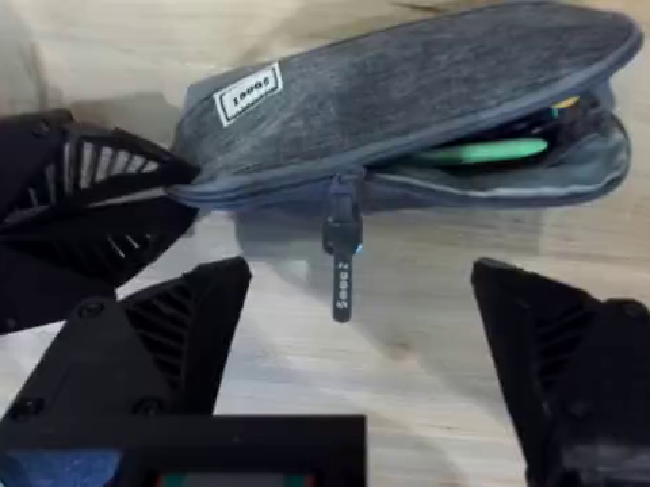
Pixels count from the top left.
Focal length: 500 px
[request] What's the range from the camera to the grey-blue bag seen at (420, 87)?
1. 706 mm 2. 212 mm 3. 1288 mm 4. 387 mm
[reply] 2. 212 mm
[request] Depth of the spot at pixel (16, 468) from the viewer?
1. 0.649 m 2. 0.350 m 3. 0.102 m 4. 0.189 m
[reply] 3. 0.102 m
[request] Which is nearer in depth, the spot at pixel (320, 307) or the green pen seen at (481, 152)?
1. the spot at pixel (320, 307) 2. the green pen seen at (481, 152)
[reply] 2. the green pen seen at (481, 152)
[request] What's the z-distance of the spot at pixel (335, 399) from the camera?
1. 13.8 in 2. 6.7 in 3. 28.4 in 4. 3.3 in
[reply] 1. 13.8 in
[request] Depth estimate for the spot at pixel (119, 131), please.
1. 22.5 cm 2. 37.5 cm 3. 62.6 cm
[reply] 1. 22.5 cm
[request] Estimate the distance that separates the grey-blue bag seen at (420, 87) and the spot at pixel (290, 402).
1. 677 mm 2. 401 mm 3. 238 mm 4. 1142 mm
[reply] 3. 238 mm
